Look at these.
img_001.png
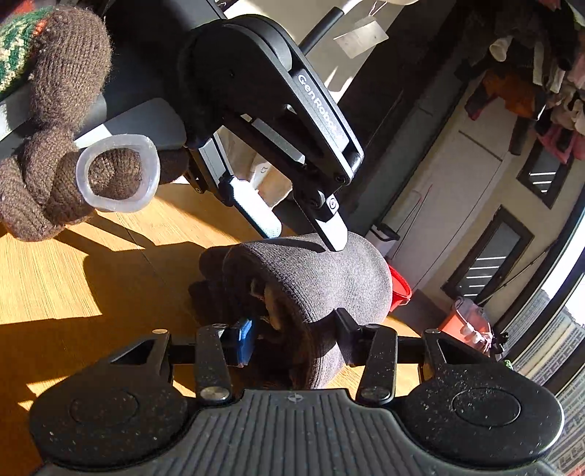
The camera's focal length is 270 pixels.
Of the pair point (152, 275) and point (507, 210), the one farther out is point (507, 210).
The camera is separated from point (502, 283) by 188 cm.
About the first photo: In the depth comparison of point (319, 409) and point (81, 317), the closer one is point (319, 409).
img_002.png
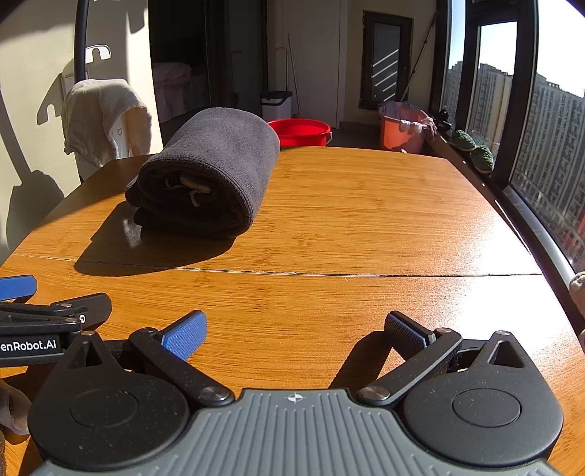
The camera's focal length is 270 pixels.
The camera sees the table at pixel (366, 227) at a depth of 24 cm.
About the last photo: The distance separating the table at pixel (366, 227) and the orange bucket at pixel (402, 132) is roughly 177 cm.
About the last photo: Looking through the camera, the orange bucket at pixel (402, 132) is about 168 cm away.
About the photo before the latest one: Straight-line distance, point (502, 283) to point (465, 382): 255 cm.
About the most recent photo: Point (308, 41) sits 183 cm from the camera.
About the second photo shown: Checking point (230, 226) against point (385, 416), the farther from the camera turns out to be point (230, 226).
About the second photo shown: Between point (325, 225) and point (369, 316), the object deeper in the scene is point (325, 225).
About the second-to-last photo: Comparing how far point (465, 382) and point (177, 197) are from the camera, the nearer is point (465, 382).
